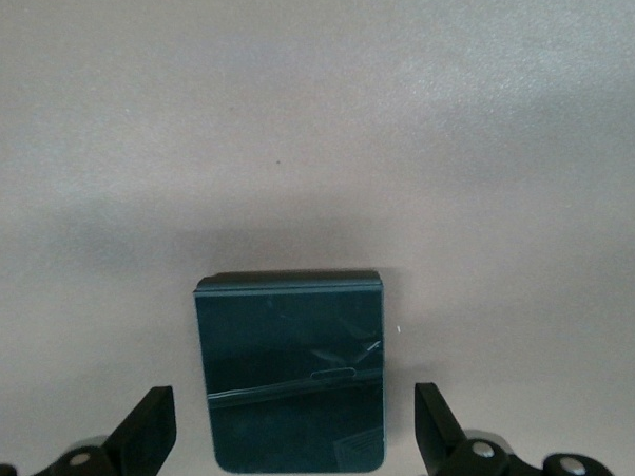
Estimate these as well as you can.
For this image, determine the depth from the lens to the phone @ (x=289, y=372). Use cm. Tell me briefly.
15.6 centimetres or so.

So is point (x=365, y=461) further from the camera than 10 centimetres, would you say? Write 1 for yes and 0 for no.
1

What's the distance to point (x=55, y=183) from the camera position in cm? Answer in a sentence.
I'd estimate 16.3 centimetres.

